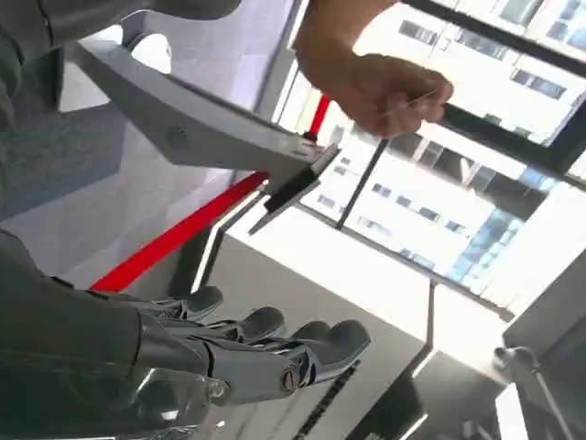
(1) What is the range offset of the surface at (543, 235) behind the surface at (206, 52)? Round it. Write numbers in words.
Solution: one hundred seven centimetres
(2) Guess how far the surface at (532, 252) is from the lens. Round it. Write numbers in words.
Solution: three hundred forty centimetres
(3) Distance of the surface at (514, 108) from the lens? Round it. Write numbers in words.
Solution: two hundred ninety-eight centimetres
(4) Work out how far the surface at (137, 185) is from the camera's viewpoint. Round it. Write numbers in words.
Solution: two hundred twenty-three centimetres
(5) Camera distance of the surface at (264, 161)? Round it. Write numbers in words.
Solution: one hundred twenty-eight centimetres
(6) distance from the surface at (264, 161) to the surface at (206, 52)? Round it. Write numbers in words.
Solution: one hundred thirty-one centimetres
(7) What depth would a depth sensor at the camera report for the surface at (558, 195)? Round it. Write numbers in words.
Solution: three hundred twenty centimetres
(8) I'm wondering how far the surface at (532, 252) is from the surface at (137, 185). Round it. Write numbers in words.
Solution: three hundred fourteen centimetres
